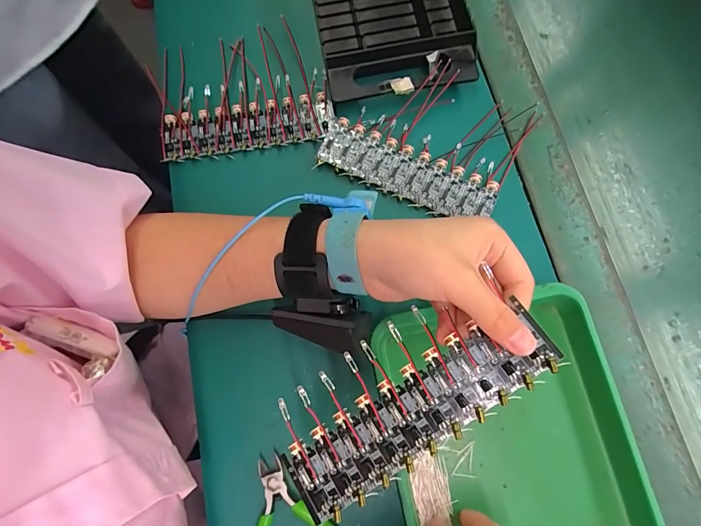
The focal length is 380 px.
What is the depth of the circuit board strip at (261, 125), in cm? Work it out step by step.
Endpoints: (164, 137), (332, 113)
Real size ≈ 15.6 cm
Apparent size = √((332 − 164)² + (137 − 113)²) = 170 px
Distance = focal length × real size ÷ apparent size = 380 × 15.6 ÷ 170 = 34.9 cm
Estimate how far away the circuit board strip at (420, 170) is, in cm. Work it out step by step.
Endpoints: (323, 138), (493, 209)
Real size ≈ 15.9 cm
Apparent size = √((493 − 323)² + (209 − 138)²) = 184 px
Distance = focal length × real size ÷ apparent size = 380 × 15.9 ÷ 184 = 32.8 cm
